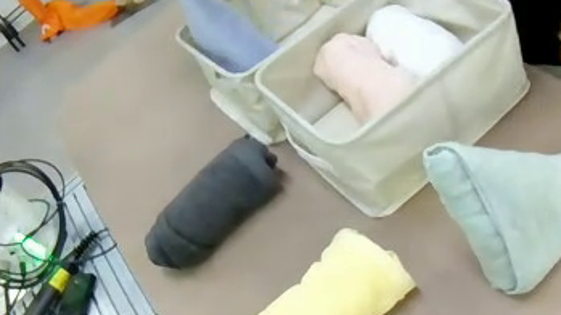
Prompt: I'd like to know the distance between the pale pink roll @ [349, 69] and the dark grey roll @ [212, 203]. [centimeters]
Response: 25 cm

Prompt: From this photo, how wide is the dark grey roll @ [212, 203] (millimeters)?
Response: 90 mm

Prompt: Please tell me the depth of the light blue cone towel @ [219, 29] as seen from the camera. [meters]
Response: 0.84 m

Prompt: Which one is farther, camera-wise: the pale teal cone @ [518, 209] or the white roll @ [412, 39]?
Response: the white roll

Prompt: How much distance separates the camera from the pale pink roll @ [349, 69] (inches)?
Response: 29 in

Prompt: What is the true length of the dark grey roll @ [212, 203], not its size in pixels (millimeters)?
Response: 215 mm

